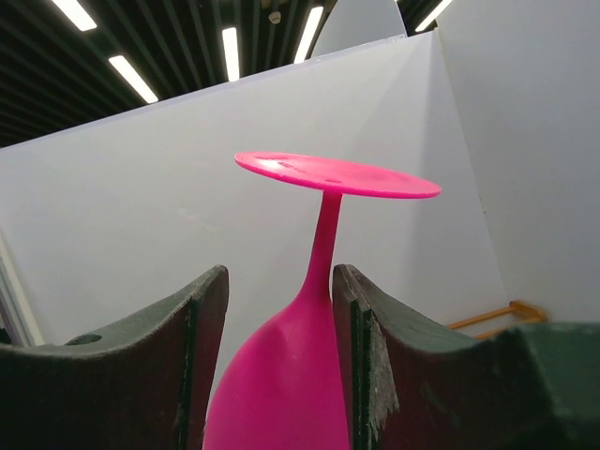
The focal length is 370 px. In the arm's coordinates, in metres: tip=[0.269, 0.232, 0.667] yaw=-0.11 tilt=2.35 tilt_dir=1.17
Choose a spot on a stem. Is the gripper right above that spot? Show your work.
Stem: pixel (315, 285)
Spot straight below the gripper: (292, 312)
Offset right in the picture ≈ 0.011 m
Offset up in the picture ≈ -0.003 m
Picture right, in the arm's axes = (cos(yaw), sin(yaw)) = (cos(-0.11), sin(-0.11)) = (0.994, -0.110)
Picture up, in the arm's axes = (-sin(yaw), cos(yaw)) = (0.110, 0.994)
Move = offset right · picture right + offset up · picture up = 0.011 · (0.994, -0.110) + (-0.003) · (0.110, 0.994) = (0.011, -0.004) m
Target = tip + move = (0.269, 0.232) + (0.011, -0.004) = (0.280, 0.228) m
Length of the move = √(0.011² + (-0.004)²) = 0.012 m
Lined up (within 0.02 m)? 0.012 < 0.02, so yes
